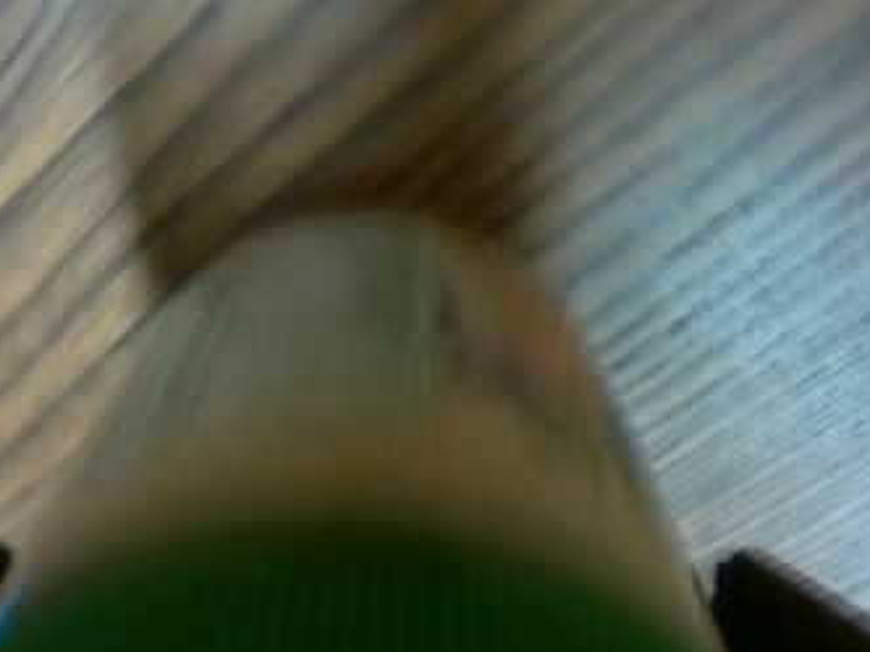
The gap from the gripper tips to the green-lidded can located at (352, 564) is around thirty-eight millimetres.
